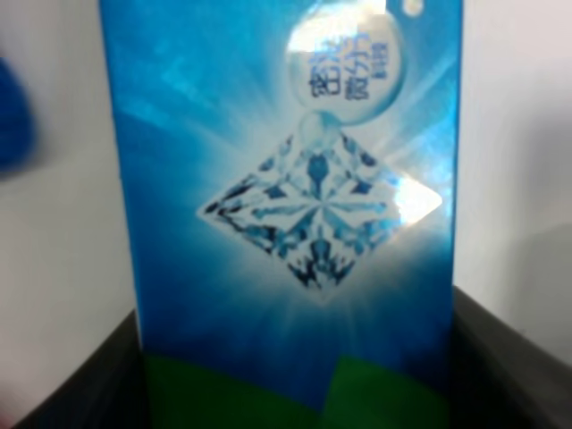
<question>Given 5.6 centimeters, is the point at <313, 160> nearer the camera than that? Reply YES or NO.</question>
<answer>NO</answer>
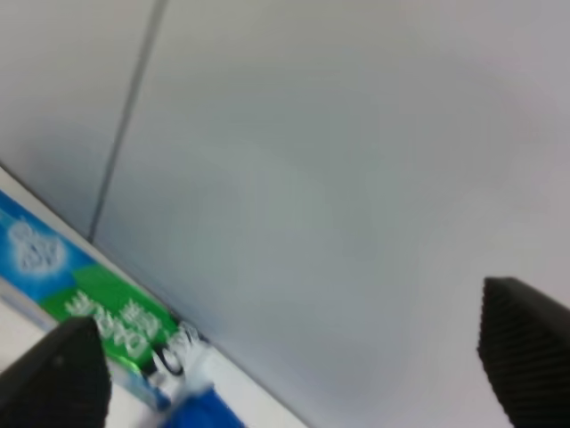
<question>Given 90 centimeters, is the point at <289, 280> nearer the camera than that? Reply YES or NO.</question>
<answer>YES</answer>
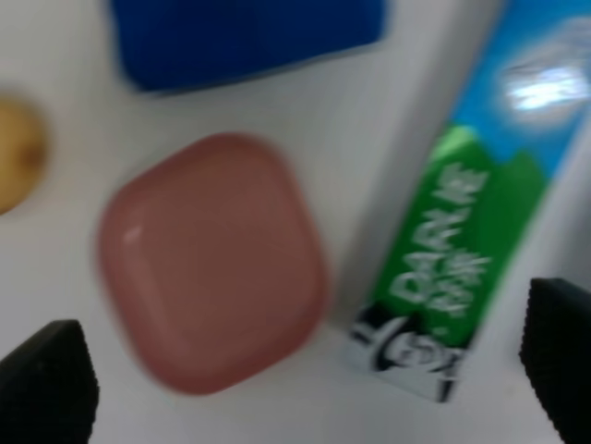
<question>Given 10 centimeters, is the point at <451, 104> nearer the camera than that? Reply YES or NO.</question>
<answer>NO</answer>
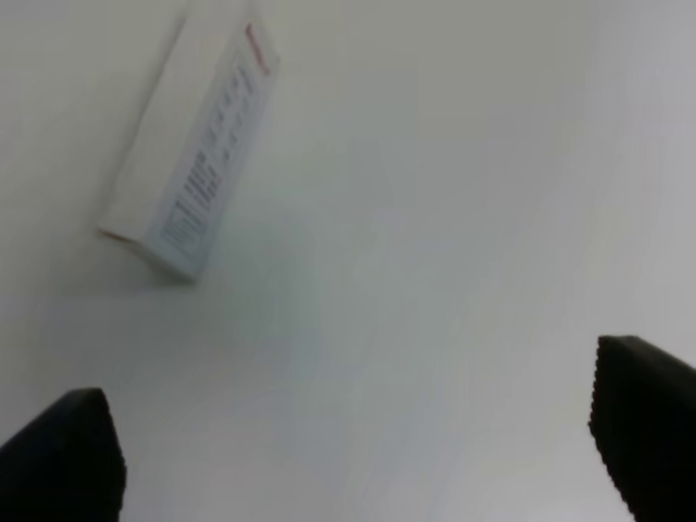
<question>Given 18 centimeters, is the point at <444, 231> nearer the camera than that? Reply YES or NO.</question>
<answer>NO</answer>
